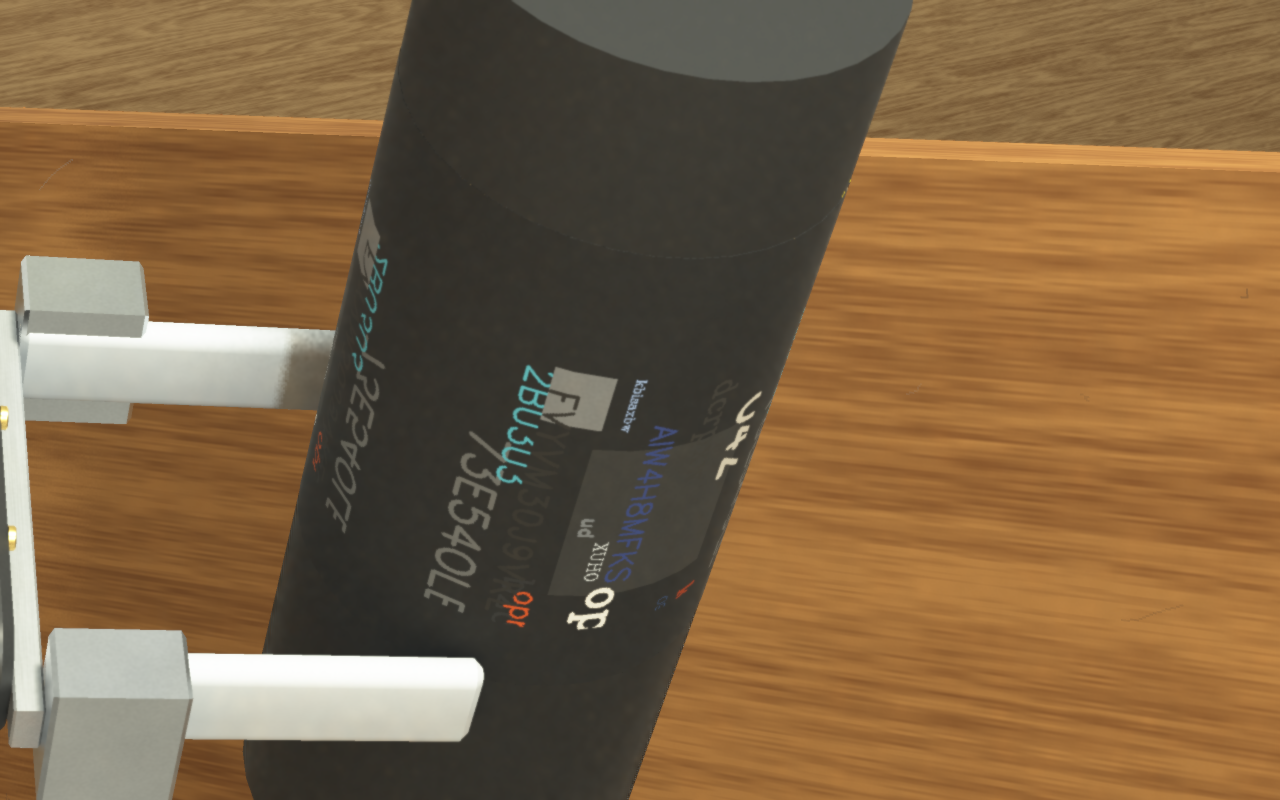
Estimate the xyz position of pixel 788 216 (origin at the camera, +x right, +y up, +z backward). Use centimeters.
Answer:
(2.7, 3.3, -57.1)

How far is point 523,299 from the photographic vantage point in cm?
57.4

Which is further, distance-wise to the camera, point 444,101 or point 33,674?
point 33,674

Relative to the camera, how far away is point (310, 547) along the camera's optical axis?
0.650m

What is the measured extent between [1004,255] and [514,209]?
1.057 ft

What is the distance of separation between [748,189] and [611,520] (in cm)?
8.3

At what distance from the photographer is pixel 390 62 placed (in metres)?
2.789

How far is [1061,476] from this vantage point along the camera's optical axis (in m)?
0.873

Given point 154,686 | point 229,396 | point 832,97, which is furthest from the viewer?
point 229,396

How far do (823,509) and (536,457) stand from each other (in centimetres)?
33.6

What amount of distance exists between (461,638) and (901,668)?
0.317 m

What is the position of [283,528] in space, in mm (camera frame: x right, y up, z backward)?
(-119, -43, -1060)

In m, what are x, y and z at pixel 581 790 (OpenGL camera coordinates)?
(-0.012, -0.083, -0.672)

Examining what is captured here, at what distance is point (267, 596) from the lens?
3.525 feet

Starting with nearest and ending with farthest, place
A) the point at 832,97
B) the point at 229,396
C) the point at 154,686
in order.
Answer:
the point at 832,97
the point at 154,686
the point at 229,396

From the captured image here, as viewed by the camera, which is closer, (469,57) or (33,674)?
(469,57)

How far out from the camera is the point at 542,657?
63.4 centimetres

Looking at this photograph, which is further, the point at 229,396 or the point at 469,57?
the point at 229,396

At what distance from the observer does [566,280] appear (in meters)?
0.569

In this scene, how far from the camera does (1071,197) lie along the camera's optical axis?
2.769 feet

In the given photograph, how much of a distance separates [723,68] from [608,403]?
0.076m

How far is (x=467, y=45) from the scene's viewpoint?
1.818 feet

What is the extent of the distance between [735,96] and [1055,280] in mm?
328
